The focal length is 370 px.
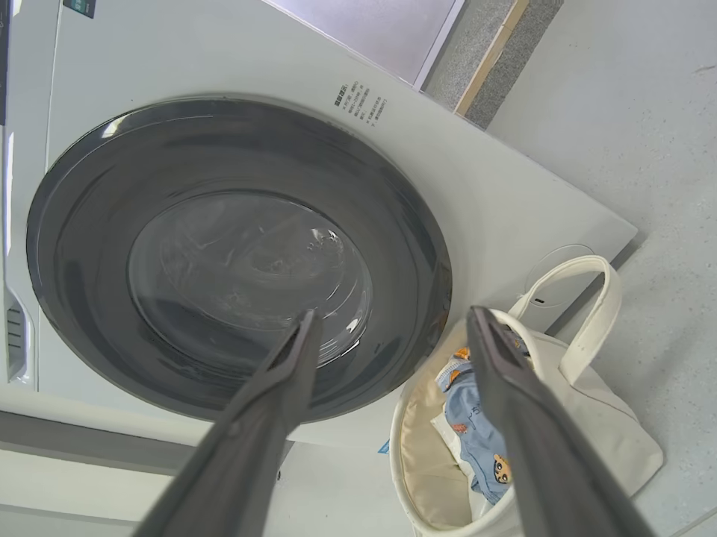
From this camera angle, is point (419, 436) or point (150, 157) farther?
point (419, 436)

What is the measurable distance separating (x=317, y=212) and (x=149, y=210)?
7.41 inches

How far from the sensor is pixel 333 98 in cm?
37.9

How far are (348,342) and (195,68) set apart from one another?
15.37 inches

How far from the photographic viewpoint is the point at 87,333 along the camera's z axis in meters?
0.493

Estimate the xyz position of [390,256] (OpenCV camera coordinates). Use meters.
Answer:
(0.039, -0.015, 0.447)

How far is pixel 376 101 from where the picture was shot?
0.382m

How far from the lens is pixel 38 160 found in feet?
1.311

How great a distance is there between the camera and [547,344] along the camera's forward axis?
0.406 metres

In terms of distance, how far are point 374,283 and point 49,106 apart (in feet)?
1.259

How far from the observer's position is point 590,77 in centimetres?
75.5

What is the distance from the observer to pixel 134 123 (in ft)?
1.150

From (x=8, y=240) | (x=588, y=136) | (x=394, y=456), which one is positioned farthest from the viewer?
(x=588, y=136)

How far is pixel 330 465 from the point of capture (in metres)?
1.330

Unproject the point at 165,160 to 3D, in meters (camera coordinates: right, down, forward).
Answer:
(-0.191, -0.107, 0.382)

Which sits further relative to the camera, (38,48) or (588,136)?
(588,136)

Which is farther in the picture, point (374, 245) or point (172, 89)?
point (374, 245)

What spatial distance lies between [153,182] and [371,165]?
229 millimetres

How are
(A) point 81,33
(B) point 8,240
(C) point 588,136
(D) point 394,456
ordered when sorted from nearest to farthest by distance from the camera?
(A) point 81,33 < (B) point 8,240 < (D) point 394,456 < (C) point 588,136

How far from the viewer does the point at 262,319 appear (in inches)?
23.07

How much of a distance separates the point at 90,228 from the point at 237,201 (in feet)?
0.517

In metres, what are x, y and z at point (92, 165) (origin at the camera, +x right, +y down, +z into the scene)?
(-0.255, -0.099, 0.372)

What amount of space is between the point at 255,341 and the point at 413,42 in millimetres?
1150
